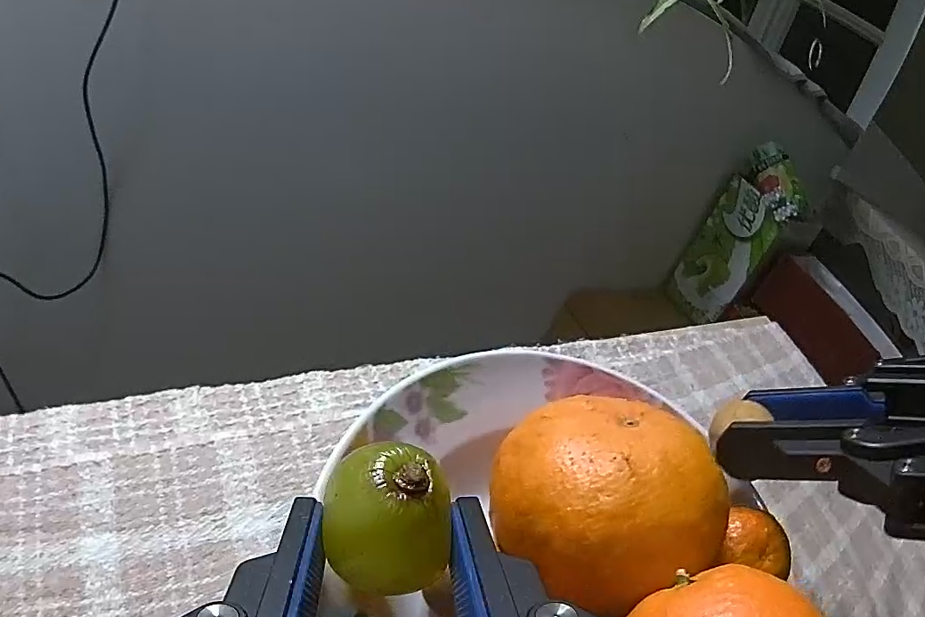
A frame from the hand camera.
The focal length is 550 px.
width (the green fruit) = 27 mm
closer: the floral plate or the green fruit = the green fruit
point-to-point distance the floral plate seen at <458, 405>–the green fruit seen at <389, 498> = 77 mm
